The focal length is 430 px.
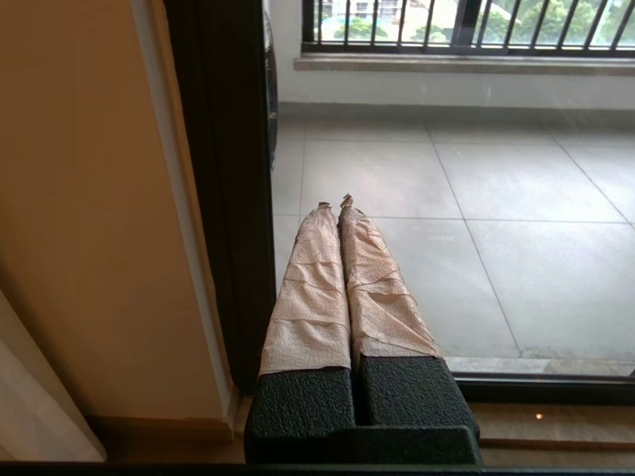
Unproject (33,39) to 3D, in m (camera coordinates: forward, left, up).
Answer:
(0.337, 0.231, 0.161)

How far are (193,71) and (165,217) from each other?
163 millimetres

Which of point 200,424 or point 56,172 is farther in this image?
point 200,424

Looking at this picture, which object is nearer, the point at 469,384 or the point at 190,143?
the point at 190,143

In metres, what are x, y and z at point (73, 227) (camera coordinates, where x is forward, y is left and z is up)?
(0.457, 0.268, 0.011)

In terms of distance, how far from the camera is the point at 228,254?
64.7 cm

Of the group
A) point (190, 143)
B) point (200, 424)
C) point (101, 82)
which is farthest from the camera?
point (200, 424)

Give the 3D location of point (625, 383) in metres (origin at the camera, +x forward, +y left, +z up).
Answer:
(1.001, -0.703, -0.333)

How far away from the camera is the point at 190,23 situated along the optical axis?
42.5 cm

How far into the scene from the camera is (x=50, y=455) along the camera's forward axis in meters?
0.538

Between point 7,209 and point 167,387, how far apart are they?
1.300 ft

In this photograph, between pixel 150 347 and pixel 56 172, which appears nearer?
pixel 56 172

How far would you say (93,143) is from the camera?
403mm

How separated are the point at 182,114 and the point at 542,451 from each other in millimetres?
1025

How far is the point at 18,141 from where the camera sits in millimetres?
386

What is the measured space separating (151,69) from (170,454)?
0.751m

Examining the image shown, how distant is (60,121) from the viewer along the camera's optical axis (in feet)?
1.255

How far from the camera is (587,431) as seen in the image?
3.259 feet

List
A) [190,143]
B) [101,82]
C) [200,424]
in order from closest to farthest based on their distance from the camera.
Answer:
1. [101,82]
2. [190,143]
3. [200,424]

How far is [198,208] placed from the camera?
0.577 m

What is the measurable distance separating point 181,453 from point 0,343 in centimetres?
52.7

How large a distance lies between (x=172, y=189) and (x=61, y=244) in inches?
5.64

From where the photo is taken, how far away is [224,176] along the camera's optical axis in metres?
0.560
